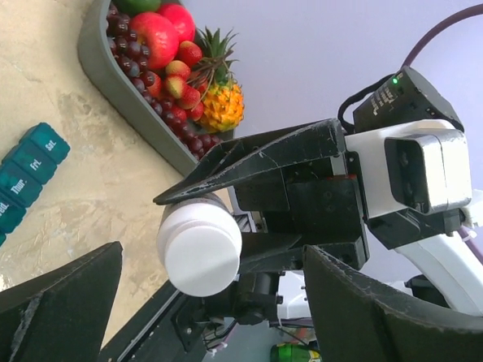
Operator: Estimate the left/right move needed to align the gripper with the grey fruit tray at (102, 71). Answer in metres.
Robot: Something like 0.14 metres to the left.
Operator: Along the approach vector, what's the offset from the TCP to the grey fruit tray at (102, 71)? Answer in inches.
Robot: Still 11 inches.
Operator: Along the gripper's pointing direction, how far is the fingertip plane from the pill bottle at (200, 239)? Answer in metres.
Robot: 0.01 metres.
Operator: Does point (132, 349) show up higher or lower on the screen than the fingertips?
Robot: Point (132, 349) is lower in the frame.
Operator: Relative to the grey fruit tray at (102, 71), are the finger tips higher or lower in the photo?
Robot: The finger tips are lower in the photo.
